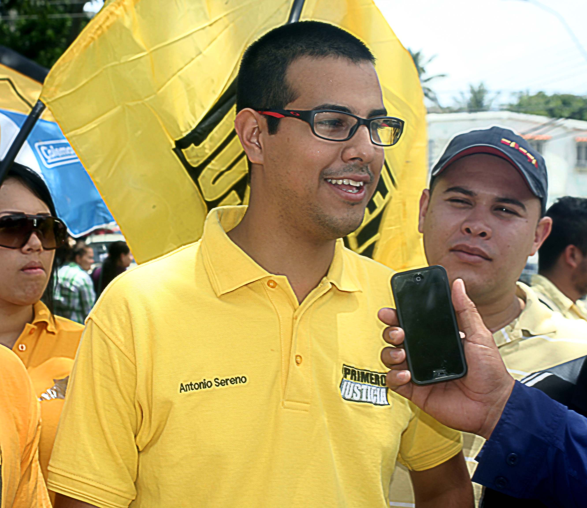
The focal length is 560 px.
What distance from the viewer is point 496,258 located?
7.00ft

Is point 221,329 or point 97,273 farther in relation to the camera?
point 97,273

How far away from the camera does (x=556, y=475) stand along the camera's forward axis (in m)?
1.47

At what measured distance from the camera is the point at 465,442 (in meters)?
2.07

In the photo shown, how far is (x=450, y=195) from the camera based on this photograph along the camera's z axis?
2281mm

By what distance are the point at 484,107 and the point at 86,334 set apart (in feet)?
36.8

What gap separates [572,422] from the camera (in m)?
1.51

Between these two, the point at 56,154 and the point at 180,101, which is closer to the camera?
the point at 180,101

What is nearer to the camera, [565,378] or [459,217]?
[565,378]

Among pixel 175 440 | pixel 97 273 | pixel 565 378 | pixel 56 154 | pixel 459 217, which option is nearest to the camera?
pixel 175 440

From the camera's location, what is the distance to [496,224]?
2180 millimetres

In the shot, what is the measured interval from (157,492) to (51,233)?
56.2 inches

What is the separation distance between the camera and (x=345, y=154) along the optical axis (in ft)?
5.53

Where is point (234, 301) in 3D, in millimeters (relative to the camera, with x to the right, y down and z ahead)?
(-167, 134, 1588)

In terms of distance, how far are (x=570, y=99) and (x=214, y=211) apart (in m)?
20.5

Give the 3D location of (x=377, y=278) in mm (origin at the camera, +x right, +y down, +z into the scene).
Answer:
(284, 83, 1910)

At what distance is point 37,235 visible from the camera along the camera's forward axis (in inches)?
94.3

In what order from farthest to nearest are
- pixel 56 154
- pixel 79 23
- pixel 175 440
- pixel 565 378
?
pixel 79 23 > pixel 56 154 > pixel 565 378 > pixel 175 440

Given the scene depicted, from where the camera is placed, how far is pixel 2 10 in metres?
13.1

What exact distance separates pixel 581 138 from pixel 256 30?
56.4 ft

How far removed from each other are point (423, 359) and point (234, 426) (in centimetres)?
52

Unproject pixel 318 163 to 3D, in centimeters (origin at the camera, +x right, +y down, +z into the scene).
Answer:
(8, -27, 168)

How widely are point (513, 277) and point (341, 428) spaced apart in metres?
1.03
